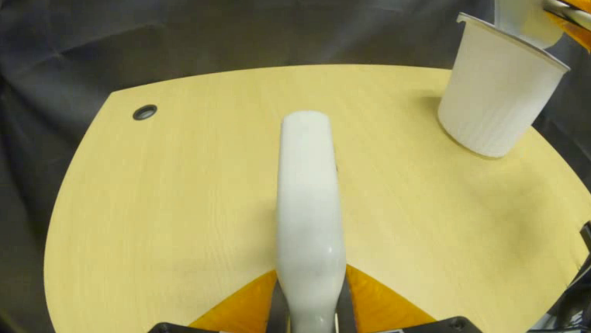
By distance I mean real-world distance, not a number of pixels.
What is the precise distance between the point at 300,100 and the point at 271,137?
137 millimetres

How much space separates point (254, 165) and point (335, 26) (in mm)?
485

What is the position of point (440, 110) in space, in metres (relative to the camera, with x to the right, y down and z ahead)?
(0.287, -0.124, 0.420)

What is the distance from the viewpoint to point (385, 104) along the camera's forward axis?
1.590ft

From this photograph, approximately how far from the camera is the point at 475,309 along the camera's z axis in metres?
0.184

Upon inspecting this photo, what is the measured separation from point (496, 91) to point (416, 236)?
0.280 metres

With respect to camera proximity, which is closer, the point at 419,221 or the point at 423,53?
the point at 419,221

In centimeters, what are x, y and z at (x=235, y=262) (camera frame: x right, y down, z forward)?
(-6.6, 11.8, 24.6)

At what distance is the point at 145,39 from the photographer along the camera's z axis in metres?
0.459

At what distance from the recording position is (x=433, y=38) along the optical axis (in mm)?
601

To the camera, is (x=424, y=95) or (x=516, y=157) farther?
(x=424, y=95)

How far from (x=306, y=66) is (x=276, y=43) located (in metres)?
0.108

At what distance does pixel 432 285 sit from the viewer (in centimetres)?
21.9

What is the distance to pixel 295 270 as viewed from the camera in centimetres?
11.3

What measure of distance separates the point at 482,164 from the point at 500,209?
0.107m

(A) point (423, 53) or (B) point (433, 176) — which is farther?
(A) point (423, 53)

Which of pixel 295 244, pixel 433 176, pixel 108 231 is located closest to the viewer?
pixel 295 244

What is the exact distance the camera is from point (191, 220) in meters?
0.278

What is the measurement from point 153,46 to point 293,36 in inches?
14.37

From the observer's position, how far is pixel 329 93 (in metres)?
0.503

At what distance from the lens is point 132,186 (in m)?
0.302

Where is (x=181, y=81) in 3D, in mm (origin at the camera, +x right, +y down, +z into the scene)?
(-286, -237, 540)

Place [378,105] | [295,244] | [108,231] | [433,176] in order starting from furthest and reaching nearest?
[378,105] → [433,176] → [108,231] → [295,244]
